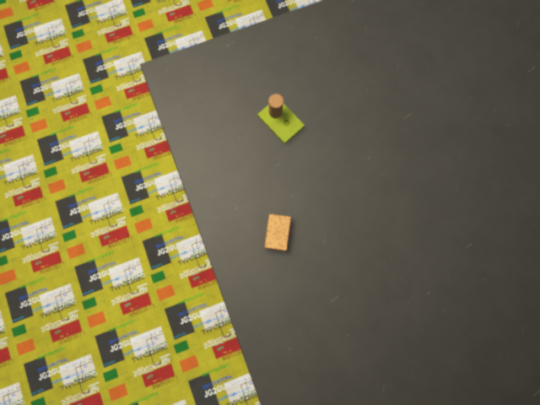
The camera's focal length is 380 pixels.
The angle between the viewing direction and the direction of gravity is 10 degrees.
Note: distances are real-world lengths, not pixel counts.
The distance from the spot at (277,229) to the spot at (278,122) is 19 cm.
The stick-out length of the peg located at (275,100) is 5 cm.
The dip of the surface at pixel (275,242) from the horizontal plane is 0 degrees.
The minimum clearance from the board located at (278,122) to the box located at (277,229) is 13 cm.
